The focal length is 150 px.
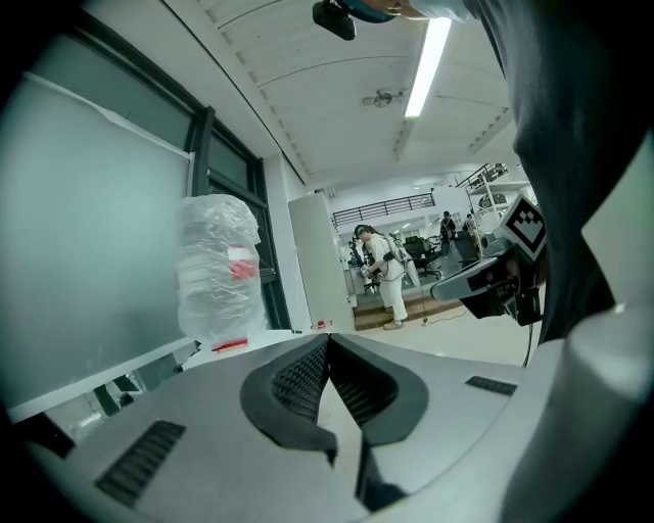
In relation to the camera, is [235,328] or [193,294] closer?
[193,294]

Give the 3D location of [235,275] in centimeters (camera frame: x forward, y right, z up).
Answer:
(43.1, -28.1, -4.9)

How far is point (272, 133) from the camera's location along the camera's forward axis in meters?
1.635

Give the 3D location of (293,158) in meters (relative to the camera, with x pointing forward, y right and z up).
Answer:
(2.451, -0.600, 1.803)

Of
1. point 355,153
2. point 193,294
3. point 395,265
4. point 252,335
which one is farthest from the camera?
point 355,153

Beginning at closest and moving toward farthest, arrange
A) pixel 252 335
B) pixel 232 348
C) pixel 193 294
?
pixel 193 294 < pixel 232 348 < pixel 252 335

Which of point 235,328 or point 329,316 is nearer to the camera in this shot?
point 235,328

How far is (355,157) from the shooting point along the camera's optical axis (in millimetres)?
3020

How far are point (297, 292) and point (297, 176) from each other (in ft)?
7.518

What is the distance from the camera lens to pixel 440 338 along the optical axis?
5.013 ft

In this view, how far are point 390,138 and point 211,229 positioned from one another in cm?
352.1

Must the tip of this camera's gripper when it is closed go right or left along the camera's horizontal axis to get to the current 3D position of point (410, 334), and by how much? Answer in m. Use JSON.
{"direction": "right", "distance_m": 1.143}

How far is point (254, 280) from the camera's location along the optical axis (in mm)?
498

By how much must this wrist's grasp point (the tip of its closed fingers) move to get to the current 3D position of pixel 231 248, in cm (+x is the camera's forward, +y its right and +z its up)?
(31.9, -30.1, 8.6)

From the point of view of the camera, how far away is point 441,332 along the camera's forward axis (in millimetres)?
1653

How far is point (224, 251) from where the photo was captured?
1.330 feet

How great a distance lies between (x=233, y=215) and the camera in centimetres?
43.8

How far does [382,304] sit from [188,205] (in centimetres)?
311.4

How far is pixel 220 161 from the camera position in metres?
1.309

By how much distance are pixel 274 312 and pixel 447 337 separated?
2.172m

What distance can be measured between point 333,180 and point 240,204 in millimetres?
3374

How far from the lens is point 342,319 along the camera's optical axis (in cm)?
170.1

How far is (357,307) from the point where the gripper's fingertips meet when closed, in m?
3.090

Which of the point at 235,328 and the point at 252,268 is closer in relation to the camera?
the point at 235,328

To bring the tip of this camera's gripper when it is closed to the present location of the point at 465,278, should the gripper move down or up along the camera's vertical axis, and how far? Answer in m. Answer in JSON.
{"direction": "up", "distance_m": 0.028}

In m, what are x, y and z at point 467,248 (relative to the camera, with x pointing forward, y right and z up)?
(2.858, 3.245, 0.246)

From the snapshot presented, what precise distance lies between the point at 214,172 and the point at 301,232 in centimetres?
109.7
